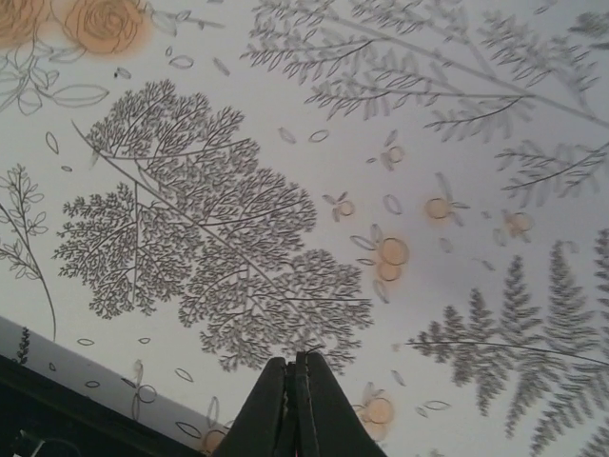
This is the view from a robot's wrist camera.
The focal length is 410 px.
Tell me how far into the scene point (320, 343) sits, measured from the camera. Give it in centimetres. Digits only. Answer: 15.2
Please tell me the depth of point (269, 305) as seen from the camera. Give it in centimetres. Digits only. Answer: 15.2
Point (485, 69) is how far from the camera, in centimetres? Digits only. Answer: 16.3
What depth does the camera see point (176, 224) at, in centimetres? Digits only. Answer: 15.1
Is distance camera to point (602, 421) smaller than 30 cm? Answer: yes
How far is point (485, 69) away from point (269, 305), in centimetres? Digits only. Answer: 12.5
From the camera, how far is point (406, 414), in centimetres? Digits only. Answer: 15.3
